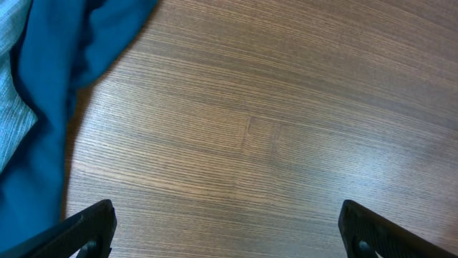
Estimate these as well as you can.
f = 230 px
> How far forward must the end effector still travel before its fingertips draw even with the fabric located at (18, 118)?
9.8 cm
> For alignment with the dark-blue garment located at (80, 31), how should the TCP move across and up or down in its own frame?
left by 13.5 cm and up by 6.0 cm
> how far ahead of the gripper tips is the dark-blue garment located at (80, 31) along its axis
15.6 cm
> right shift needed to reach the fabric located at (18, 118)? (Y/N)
N
